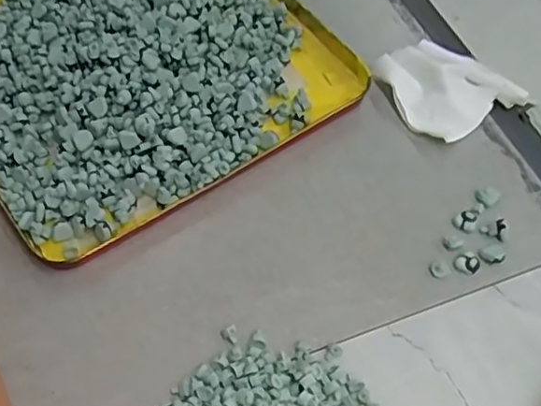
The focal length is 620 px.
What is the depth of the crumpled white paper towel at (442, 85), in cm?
39.6
